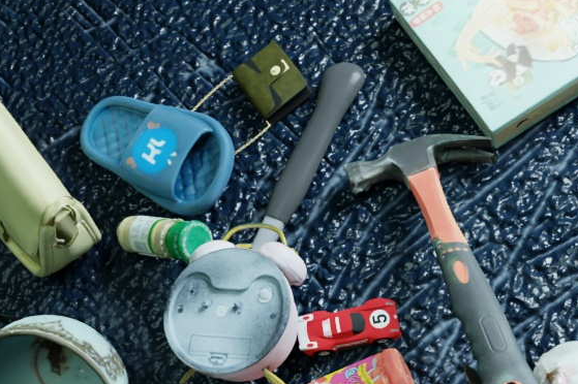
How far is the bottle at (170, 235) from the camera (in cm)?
93.3
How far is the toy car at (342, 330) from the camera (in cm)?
85.8
